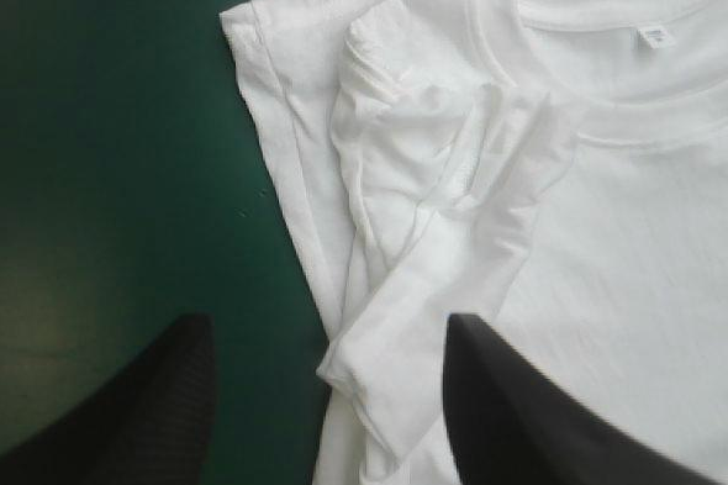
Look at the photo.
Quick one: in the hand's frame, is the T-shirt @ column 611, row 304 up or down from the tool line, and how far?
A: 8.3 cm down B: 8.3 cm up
A: 8.3 cm down
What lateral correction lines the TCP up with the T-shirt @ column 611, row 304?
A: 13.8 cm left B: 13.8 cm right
B: 13.8 cm right
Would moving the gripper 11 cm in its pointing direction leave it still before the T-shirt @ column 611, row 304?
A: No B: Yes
B: Yes
